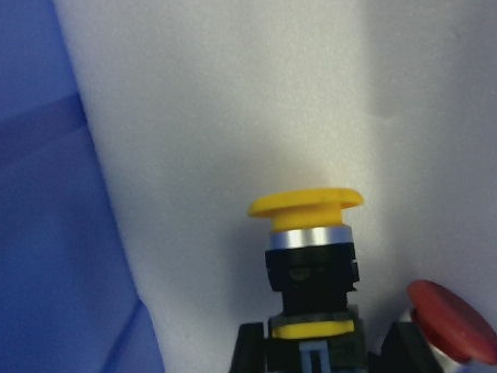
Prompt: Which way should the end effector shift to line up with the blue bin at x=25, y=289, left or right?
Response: left

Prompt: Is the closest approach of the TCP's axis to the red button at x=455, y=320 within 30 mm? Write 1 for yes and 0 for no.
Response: 0

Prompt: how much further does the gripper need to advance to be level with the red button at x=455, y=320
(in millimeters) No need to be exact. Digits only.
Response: 20

